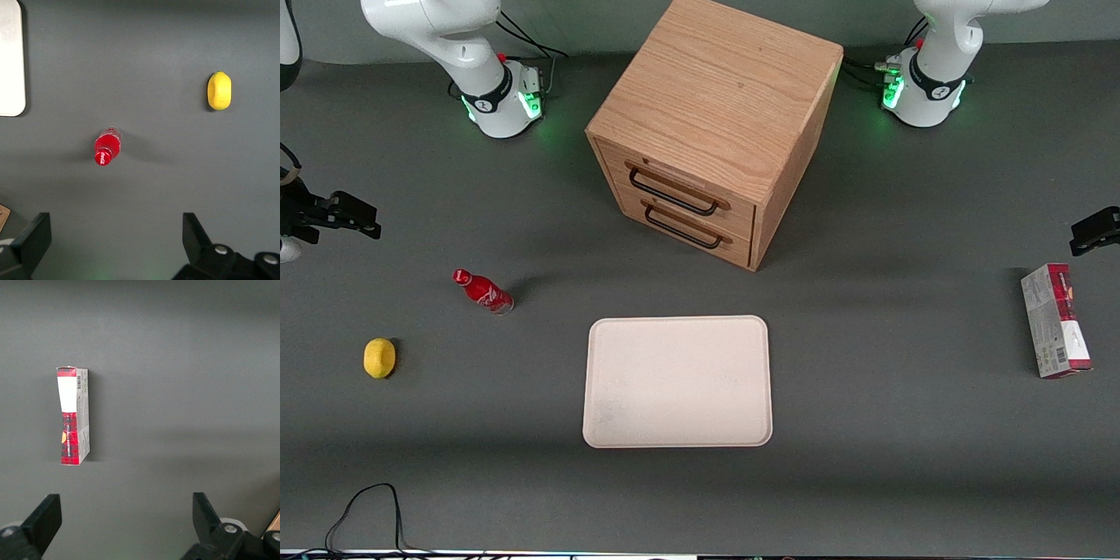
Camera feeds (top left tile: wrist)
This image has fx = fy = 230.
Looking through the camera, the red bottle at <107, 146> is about 41.0 cm away.
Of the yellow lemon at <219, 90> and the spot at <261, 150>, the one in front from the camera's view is the yellow lemon at <219, 90>.
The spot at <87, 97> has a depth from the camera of 53.6 cm.
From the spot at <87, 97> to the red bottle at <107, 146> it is 18.3 cm.
